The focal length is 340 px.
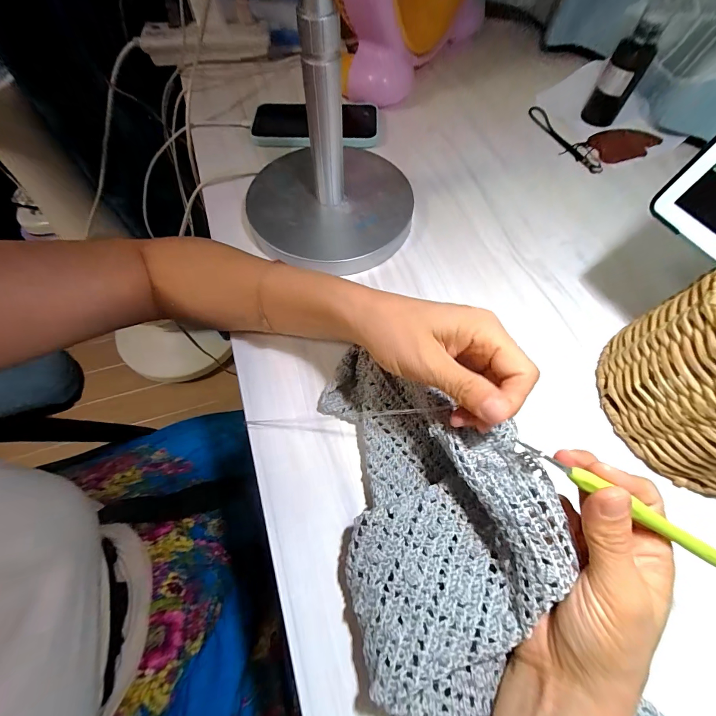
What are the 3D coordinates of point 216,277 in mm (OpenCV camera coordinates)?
(-109, -62, 266)

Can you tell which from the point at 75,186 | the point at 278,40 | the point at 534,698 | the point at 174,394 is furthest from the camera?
the point at 174,394

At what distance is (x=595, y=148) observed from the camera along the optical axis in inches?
17.28

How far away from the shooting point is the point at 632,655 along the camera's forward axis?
0.493 ft

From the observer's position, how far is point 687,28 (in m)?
0.426

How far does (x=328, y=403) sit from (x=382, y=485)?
0.074 metres

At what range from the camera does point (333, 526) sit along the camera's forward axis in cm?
24.5

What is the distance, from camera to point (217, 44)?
50.7 centimetres

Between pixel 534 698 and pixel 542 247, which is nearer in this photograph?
pixel 534 698

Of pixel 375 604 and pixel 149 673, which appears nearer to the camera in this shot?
pixel 375 604

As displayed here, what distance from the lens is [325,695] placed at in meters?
0.205

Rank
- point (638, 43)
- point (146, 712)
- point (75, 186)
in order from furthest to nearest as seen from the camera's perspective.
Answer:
point (75, 186) > point (638, 43) > point (146, 712)

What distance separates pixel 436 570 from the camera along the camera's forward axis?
0.646 feet

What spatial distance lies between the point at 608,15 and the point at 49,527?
0.891m

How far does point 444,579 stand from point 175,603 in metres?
0.313

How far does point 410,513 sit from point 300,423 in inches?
4.40

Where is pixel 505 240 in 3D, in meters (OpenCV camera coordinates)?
(0.162, -0.129, 0.377)

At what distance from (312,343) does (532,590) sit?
0.228 m

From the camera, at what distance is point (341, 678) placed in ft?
0.681

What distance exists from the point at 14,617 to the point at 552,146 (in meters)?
0.678

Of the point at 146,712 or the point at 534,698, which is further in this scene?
the point at 146,712

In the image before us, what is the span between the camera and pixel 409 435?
0.255 metres

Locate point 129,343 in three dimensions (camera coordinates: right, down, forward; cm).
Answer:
(-73.9, -4.7, 111.1)
